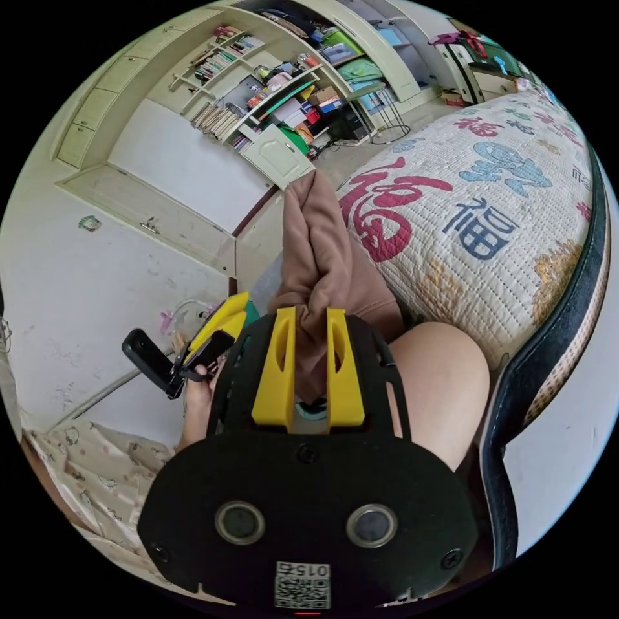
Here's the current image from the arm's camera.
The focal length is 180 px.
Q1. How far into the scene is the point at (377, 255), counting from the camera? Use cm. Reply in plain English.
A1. 33.6 cm from the camera.

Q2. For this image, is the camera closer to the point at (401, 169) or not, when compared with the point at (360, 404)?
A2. no

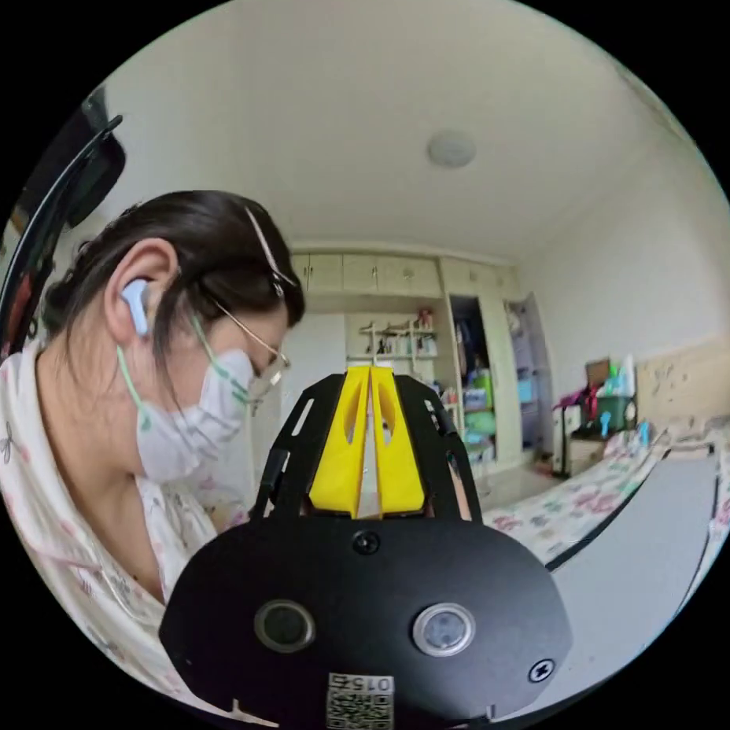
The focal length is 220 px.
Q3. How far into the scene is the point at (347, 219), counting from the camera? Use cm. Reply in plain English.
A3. 269.0 cm from the camera.

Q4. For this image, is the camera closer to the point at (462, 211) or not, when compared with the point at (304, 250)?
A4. yes

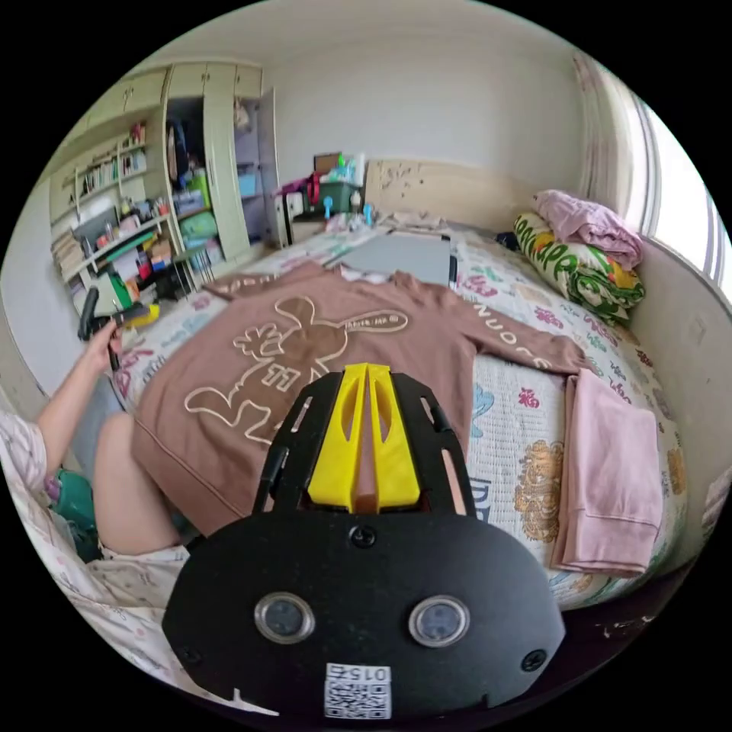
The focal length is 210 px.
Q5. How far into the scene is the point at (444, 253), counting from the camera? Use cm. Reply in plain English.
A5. 111.6 cm from the camera.

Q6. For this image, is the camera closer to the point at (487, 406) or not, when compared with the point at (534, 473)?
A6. no

